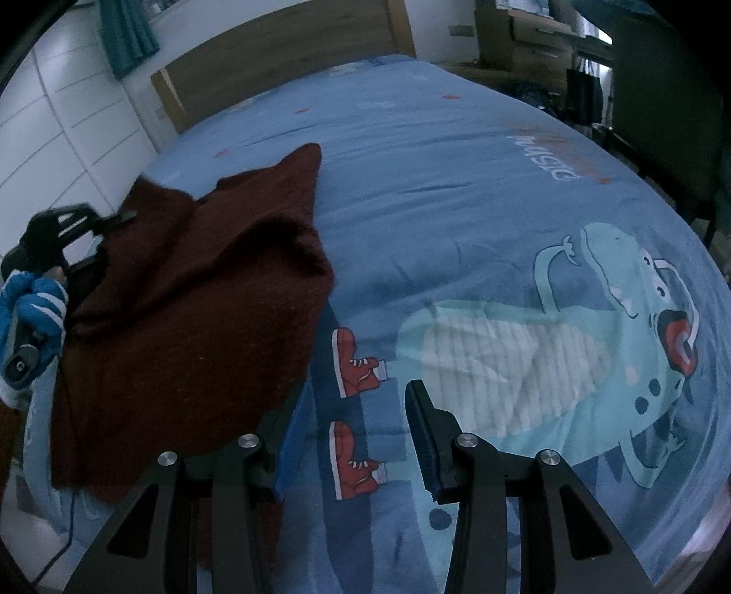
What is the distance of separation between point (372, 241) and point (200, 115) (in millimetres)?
1765

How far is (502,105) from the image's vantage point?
415 millimetres

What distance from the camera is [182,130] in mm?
1206

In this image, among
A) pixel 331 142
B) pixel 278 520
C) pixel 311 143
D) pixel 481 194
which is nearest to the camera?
pixel 278 520

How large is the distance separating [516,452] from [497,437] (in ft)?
0.050

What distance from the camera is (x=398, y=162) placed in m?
0.307

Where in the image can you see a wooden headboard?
(283, 60)

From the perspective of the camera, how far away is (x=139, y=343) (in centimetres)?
21.8

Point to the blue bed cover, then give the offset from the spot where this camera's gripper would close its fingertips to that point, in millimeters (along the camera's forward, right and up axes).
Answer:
(457, 192), offset (123, 95, 161)

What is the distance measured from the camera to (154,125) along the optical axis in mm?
1135

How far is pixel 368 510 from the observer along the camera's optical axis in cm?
13.1

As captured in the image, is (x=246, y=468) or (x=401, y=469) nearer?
(x=246, y=468)

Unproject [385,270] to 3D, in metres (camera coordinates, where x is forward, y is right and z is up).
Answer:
(0.211, 0.018, 0.035)

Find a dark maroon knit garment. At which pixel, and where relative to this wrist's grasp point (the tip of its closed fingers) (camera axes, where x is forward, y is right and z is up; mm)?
[197, 311], offset (90, -146, 41)

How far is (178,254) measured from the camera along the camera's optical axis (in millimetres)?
259

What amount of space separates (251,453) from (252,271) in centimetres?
18.4

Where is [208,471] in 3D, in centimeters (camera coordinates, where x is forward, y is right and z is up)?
(6.5, -4.5, -4.6)

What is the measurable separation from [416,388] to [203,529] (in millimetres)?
159

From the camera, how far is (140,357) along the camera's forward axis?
20.8 cm

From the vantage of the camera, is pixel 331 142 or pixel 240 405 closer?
pixel 240 405
